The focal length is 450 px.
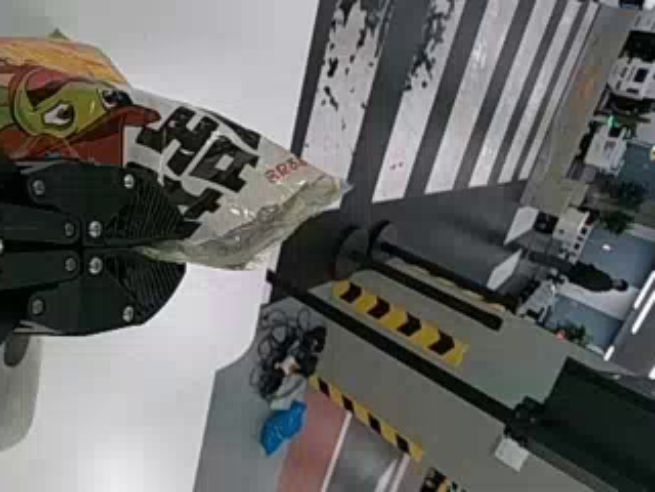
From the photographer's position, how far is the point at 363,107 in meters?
2.06

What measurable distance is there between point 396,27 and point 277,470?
9.137 feet

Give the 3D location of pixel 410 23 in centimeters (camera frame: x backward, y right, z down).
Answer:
(-208.3, 38.9, -104.6)

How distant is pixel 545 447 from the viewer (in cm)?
124.8

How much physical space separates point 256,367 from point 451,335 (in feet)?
3.43

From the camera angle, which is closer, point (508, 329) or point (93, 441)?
point (93, 441)

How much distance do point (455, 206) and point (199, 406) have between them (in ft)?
11.24

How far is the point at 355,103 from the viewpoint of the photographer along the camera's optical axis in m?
1.99

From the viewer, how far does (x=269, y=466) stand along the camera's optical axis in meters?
2.88

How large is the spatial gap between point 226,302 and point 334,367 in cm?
213.4

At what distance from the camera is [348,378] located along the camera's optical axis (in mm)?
2575

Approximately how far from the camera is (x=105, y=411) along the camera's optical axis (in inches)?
19.84

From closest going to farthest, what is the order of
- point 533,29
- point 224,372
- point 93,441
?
point 93,441 < point 224,372 < point 533,29

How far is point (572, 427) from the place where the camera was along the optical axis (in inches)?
50.84

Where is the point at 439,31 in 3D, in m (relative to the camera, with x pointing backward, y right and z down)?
(-2.327, 0.584, -1.125)

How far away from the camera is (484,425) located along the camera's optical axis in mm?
2152

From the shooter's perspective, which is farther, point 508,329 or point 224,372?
point 508,329
